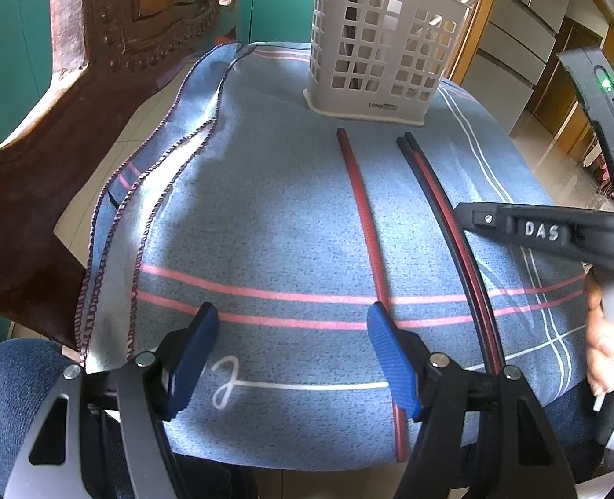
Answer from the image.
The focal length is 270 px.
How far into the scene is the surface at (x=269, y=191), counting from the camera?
17.0cm
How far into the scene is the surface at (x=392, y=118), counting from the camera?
25.6cm
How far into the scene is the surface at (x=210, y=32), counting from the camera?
18.5cm
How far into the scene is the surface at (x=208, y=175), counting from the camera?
16.4cm
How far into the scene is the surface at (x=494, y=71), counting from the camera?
110.6cm
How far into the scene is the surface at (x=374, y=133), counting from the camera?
23.6cm
